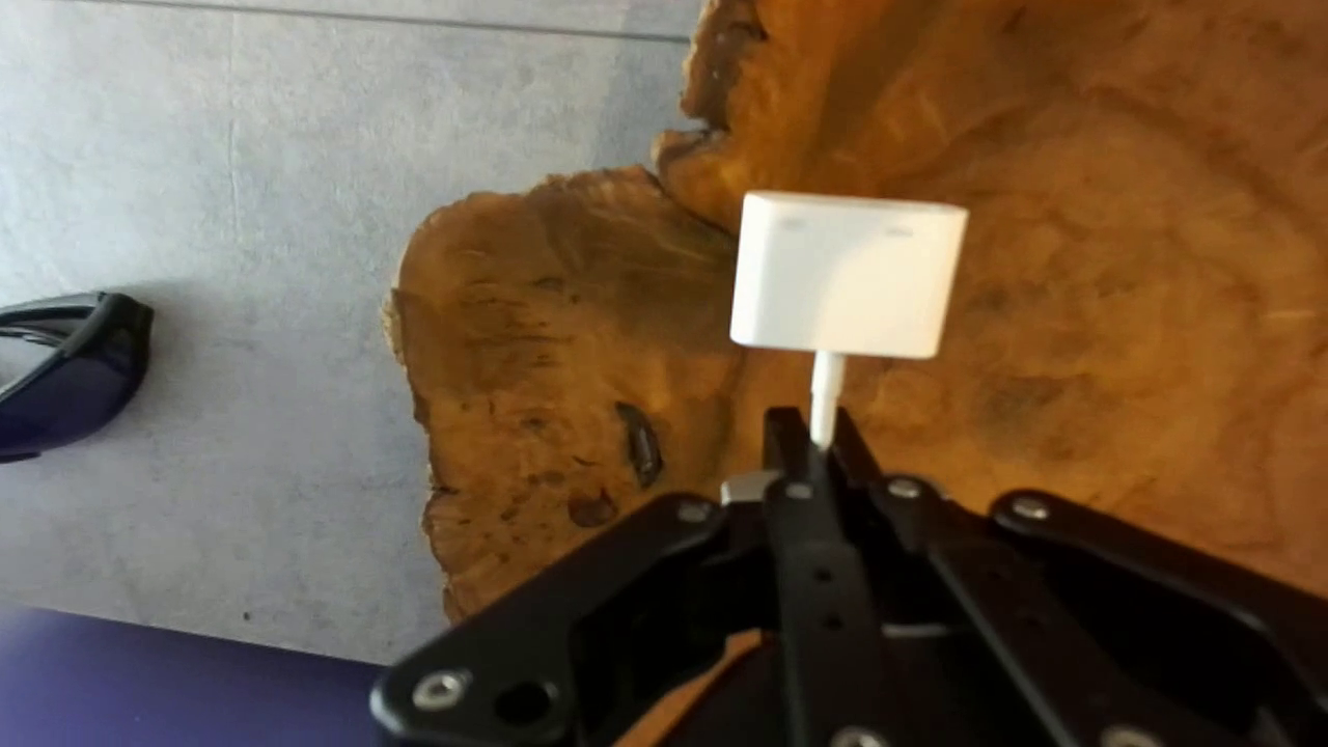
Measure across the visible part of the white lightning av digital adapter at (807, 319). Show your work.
True size ≈ 3.7 cm
Edges: (732, 311), (941, 334)
Size in pixels = √((941 − 732)² + (334 − 311)²) = 210 px
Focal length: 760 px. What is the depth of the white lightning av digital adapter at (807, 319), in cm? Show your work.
Distance = focal length × true size ÷ size in pixels = 760 × 3.7 ÷ 210 = 13.4 cm
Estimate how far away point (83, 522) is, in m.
0.297
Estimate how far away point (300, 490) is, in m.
0.278
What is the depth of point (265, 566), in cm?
29.1
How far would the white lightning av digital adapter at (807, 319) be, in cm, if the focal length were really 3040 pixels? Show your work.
Distance = focal length × true size ÷ size in pixels = 3040 × 3.7 ÷ 210 = 53.6 cm
